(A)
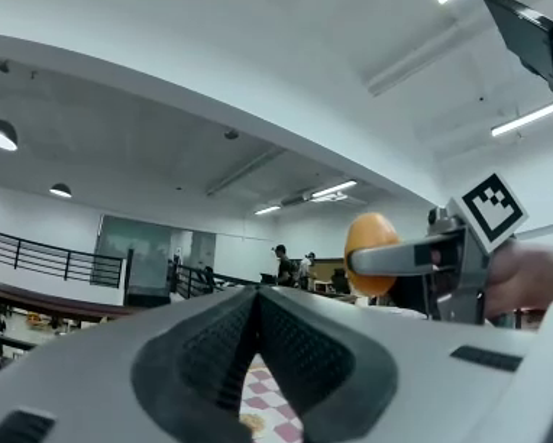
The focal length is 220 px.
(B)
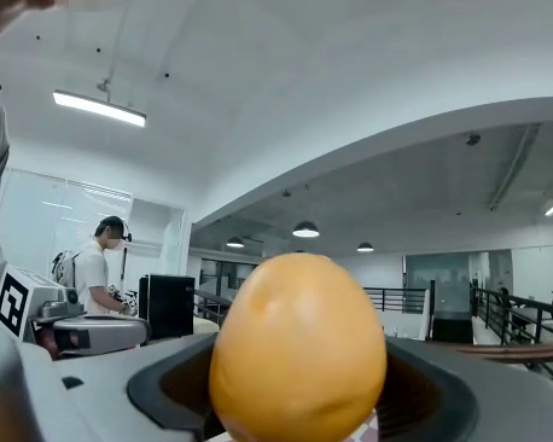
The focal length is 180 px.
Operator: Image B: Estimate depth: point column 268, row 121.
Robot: 2.1 meters.
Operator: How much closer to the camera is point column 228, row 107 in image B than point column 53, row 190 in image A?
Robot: 0.7 meters.
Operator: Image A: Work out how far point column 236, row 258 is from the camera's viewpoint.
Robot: 6.3 meters.
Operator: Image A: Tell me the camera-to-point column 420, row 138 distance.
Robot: 3.6 meters.
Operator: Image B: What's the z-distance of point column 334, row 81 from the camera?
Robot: 1.4 meters.
